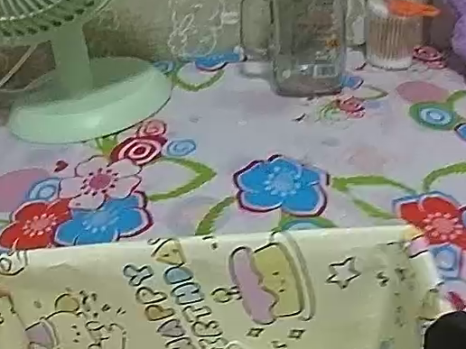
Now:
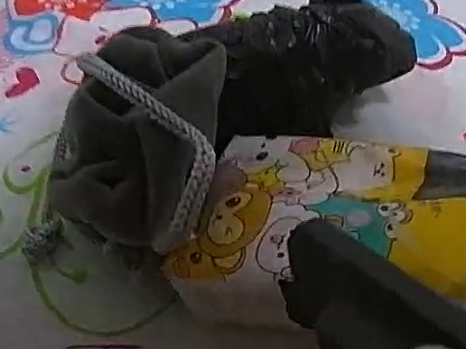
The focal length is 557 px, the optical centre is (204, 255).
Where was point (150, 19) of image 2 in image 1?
out of view
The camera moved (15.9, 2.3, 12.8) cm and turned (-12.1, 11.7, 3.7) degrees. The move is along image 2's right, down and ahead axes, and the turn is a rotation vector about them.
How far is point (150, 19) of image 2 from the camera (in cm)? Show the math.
Match in image 1: out of view, so can't triangulate
Estimated depth ≈ 23.9 cm
